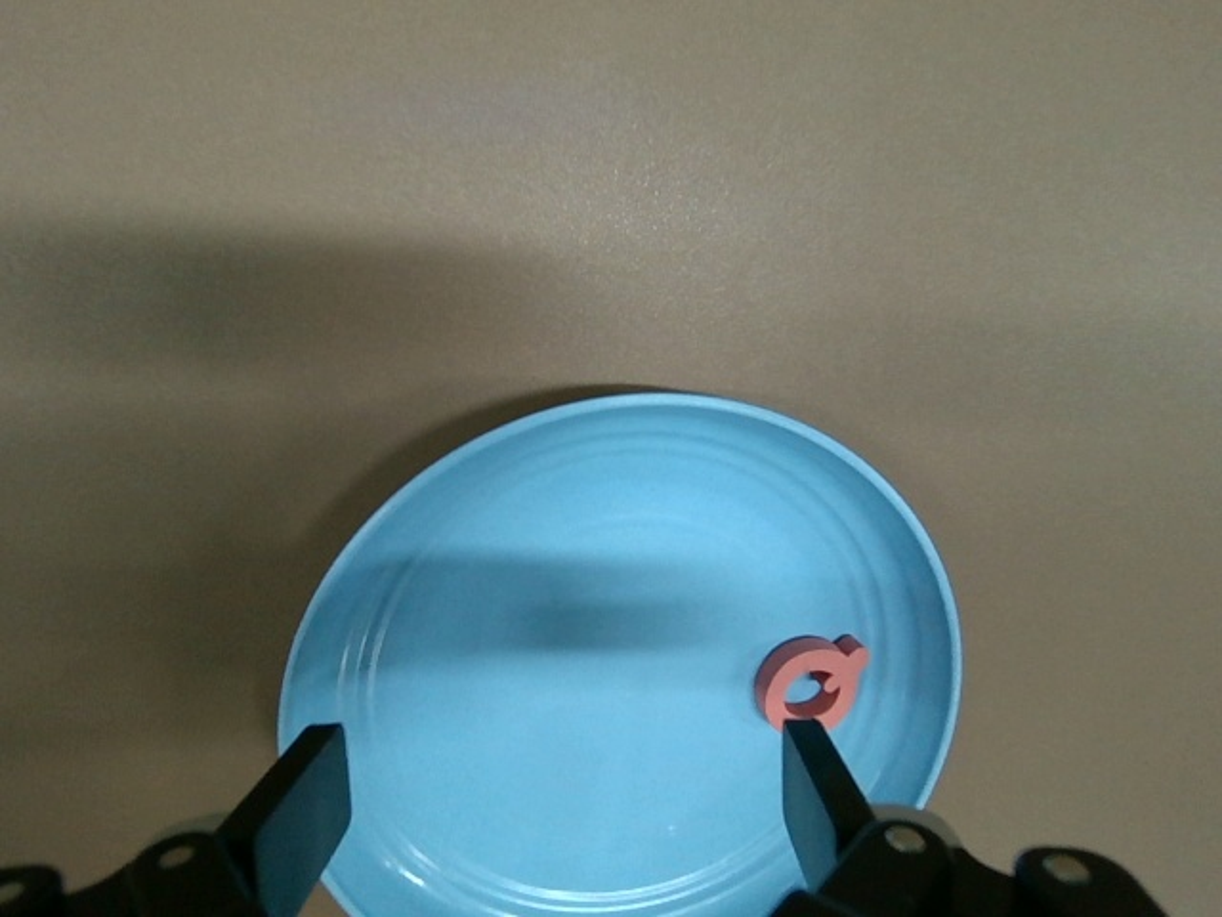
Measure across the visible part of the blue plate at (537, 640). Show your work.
True span: about 19.0 cm
Edge pixels: (293, 655), (959, 655)
Span in pixels = 959 - 293 = 666 px
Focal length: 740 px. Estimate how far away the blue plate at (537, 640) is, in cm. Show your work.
Distance from the camera = focal length * true span / span in pixels = 740 * 19.0 / 666 = 21.1 cm
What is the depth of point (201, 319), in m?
0.187
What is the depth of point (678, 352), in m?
0.210
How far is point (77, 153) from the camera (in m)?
0.173
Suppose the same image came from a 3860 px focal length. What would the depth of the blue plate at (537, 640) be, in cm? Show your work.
Distance from the camera = focal length * true span / span in pixels = 3860 * 19.0 / 666 = 110.1 cm
